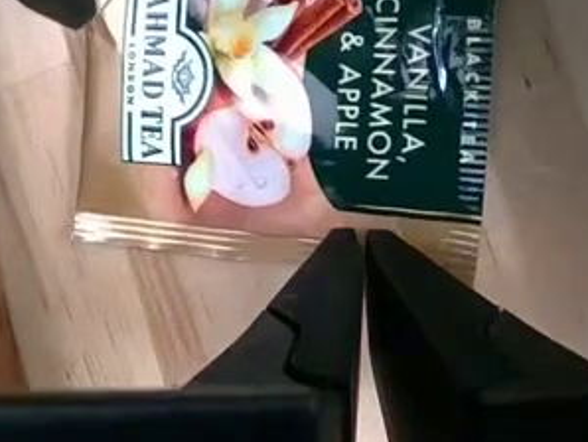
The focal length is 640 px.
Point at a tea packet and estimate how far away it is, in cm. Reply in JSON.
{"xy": [291, 34], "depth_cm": 10.9}
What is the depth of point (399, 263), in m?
0.09
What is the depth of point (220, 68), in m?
0.11
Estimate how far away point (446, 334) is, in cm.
6.7
